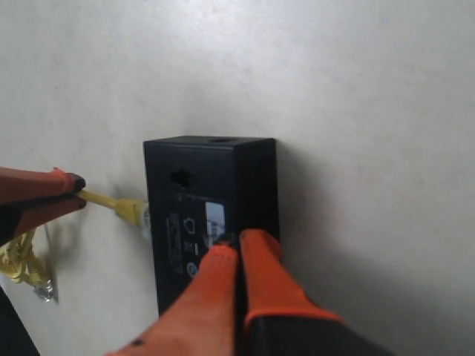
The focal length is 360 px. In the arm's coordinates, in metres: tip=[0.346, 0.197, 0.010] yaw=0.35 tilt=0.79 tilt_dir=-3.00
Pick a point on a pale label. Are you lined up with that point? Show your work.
Pale label: pixel (214, 218)
Going straight down, the gripper lands at: (281, 248)
Offset right in the image ~ -0.007 m
Offset up in the image ~ 0.015 m
Image right, in the arm's axes = (cos(yaw), sin(yaw)) = (cos(0.35), sin(0.35)) = (0.939, 0.343)
Image up, in the arm's axes = (-sin(yaw), cos(yaw)) = (-0.343, 0.939)
Move = offset right * image right + offset up * image up = -0.007 * (0.939, 0.343) + 0.015 * (-0.343, 0.939) = (-0.012, 0.012) m
Goal = tip + move = (0.346, 0.197) + (-0.012, 0.012) = (0.334, 0.209) m
Length of the move = sqrt((-0.012)**2 + 0.012**2) = 0.017 m
Lined up (within 0.02 m)? 0.017 < 0.02, so yes
